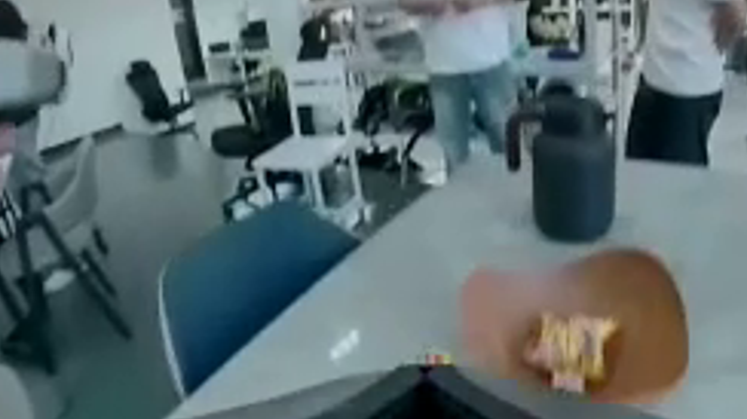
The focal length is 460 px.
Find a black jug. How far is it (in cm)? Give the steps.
Pixel: (574, 166)
Edges: (560, 93), (560, 240)
Span in the image = 240 - 93 = 147 px
Actual span ≈ 23.2 cm
Distance from the camera = focal length × actual span / span in the image = 460 × 23.2 / 147 = 72.6 cm
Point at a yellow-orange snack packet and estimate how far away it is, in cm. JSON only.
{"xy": [574, 347], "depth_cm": 45.8}
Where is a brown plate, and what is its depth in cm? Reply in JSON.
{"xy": [641, 307], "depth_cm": 48.9}
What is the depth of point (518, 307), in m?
0.520
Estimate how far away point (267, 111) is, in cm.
253.9
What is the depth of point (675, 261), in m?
0.633
